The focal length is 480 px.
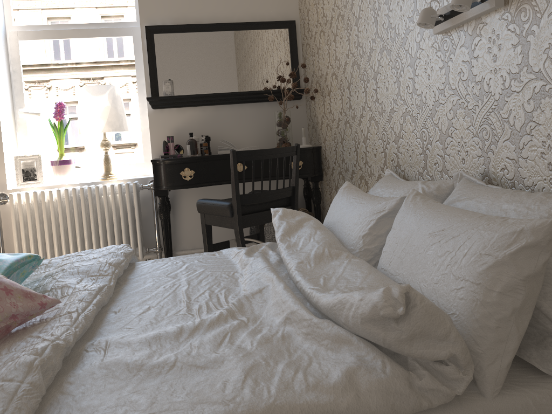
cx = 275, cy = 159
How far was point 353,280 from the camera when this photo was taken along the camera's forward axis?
1114mm

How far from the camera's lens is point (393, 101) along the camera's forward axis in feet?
6.45

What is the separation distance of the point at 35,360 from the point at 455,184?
1178mm

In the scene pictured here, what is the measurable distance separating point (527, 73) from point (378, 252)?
632mm

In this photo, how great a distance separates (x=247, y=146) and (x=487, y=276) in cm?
265

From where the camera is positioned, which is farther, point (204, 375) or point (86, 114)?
point (86, 114)

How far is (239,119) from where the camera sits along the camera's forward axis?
341cm

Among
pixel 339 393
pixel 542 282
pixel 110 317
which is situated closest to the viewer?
pixel 339 393

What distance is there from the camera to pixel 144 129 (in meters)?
3.53

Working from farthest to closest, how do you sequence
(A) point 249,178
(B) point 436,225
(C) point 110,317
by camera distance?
(A) point 249,178 → (C) point 110,317 → (B) point 436,225

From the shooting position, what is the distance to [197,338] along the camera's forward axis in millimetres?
1017

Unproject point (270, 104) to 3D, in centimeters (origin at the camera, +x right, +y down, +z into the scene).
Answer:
(-4, -40, 344)

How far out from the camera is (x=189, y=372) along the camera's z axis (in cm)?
87

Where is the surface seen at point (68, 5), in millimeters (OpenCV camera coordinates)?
(-1512, -1120, 3460)

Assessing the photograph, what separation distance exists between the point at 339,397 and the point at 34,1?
3.57 metres

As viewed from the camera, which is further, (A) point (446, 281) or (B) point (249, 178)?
(B) point (249, 178)

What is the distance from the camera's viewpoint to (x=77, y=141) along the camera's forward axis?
3.47 metres

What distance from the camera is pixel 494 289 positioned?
2.78 feet

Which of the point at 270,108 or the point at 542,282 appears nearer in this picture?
the point at 542,282

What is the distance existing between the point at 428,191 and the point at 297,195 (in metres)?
1.22

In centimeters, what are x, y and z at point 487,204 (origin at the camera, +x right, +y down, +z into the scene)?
(50, 11, 112)

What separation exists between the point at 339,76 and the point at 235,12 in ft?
3.74

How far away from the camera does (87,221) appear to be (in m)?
3.11
